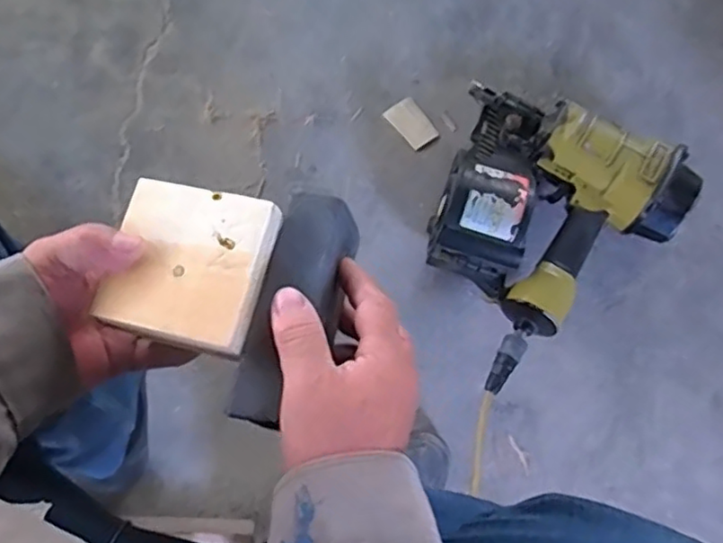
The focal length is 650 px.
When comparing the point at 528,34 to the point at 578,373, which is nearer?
the point at 578,373

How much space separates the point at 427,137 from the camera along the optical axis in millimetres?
912

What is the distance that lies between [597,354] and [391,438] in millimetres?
579

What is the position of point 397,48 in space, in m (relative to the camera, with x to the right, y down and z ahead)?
(0.052, -0.324, 0.952)

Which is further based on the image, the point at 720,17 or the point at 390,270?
the point at 720,17

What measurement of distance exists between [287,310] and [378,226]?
0.51m

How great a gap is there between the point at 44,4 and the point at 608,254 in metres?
0.88

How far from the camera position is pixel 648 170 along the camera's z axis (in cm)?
80.5

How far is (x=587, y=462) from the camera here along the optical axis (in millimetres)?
810

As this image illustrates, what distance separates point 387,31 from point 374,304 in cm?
68.4

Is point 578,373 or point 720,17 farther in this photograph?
point 720,17

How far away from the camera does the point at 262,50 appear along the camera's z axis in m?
0.93

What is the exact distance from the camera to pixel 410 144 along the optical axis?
908mm

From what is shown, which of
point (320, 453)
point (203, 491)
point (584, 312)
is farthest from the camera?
point (584, 312)

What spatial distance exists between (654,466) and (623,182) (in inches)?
13.86

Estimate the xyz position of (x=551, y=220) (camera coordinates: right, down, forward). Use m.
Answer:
(0.238, -0.064, 0.825)

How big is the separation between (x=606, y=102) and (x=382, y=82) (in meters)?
0.33

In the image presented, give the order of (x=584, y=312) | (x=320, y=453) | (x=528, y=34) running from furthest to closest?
(x=528, y=34) > (x=584, y=312) > (x=320, y=453)

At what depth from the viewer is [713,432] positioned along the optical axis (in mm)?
830

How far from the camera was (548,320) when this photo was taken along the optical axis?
0.77m

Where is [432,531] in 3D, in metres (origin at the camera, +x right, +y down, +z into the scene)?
(0.036, 0.132, 0.333)

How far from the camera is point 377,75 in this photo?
0.94m

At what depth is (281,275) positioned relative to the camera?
38.7cm
